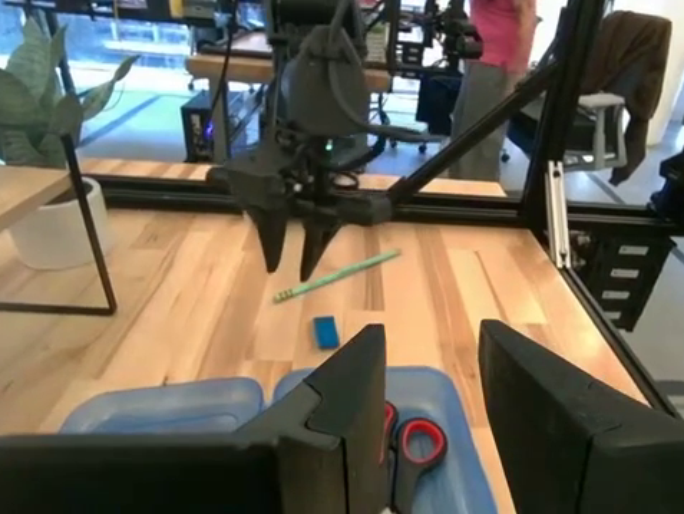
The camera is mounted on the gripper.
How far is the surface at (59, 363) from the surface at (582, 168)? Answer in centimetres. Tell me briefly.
Straight-line distance, the surface at (59, 363) to the surface at (582, 168): 242.9 centimetres.

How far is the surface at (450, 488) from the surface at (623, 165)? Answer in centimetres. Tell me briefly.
Straight-line distance, the surface at (450, 488) to the surface at (623, 165): 242.9 centimetres.

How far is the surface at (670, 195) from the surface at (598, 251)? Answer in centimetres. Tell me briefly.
Straight-line distance, the surface at (670, 195) to the surface at (598, 251): 14.1 centimetres.

